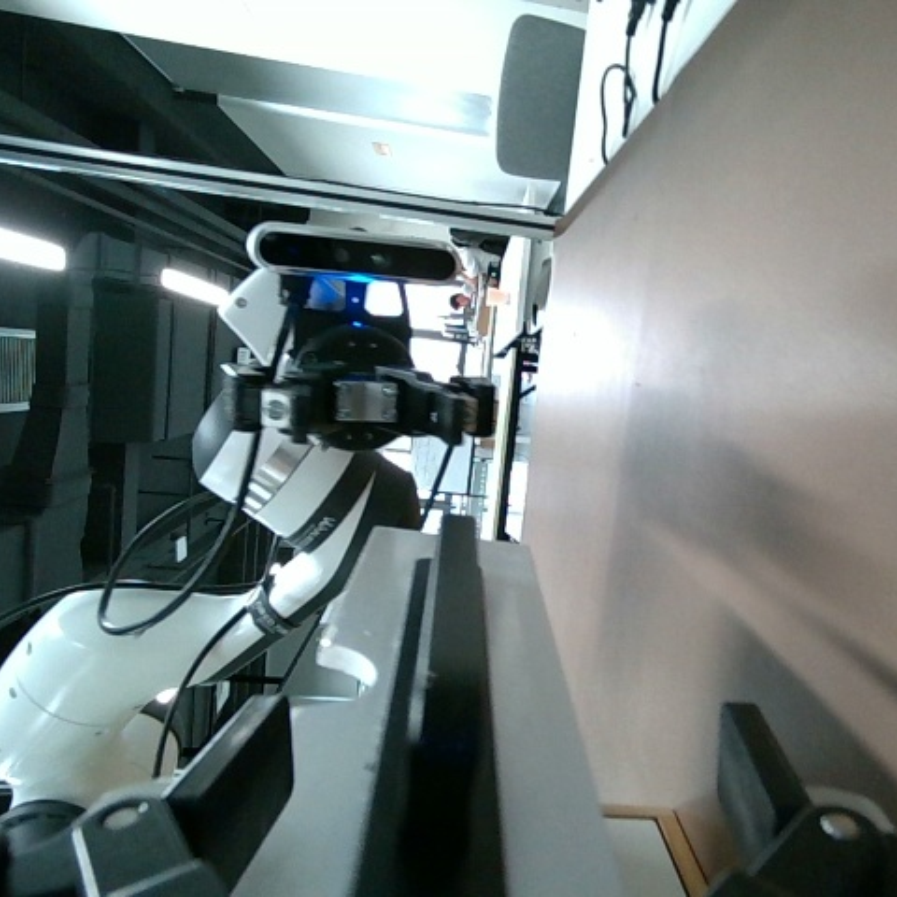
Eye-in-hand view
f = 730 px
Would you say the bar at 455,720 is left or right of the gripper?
left
